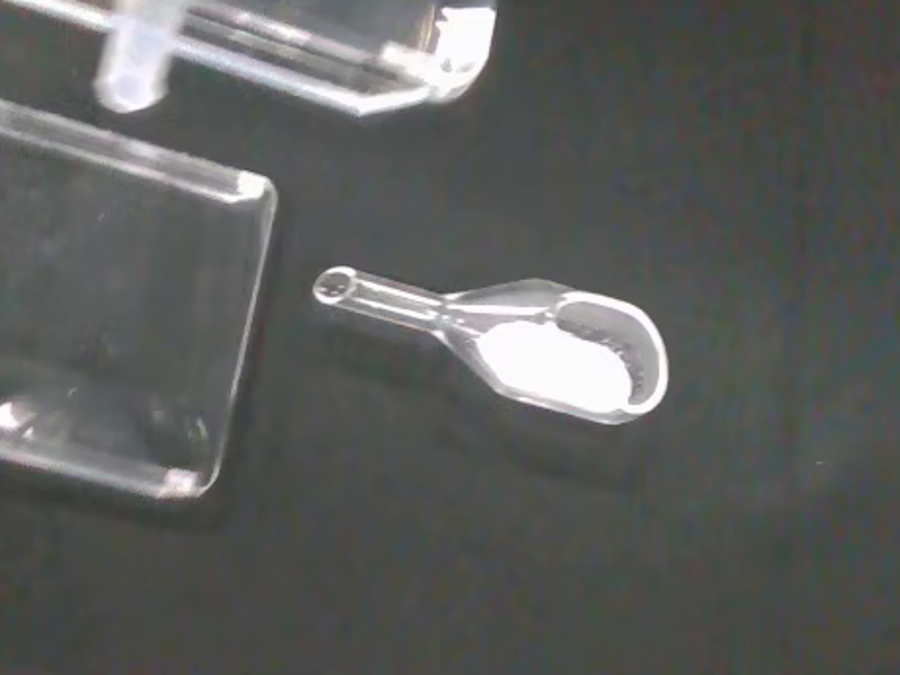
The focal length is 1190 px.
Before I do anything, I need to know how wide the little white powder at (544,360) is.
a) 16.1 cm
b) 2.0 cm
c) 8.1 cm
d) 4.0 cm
b
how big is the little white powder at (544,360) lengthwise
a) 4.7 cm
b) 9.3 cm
a
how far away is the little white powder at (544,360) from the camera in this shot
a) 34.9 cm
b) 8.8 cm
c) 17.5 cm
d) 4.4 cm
a
